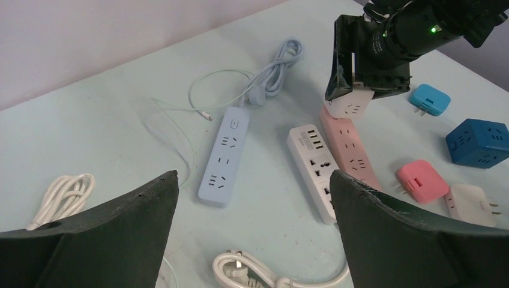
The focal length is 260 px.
[request] If I crop a thin strip at a time from the right side, which of the blue strip at (223, 157) or the pink power strip at (354, 153) stays in the picture longer?
[reply] the blue strip
[request] Drag the pink power strip at (354, 153) horizontally toward the nearest side edge of the frame. Which of its sides is at the back, right or left?
[reply] left
[request] Would it be wrong to say the gripper is to the left of the blue strip at (223, 157) in the wrist camera image?
[reply] yes
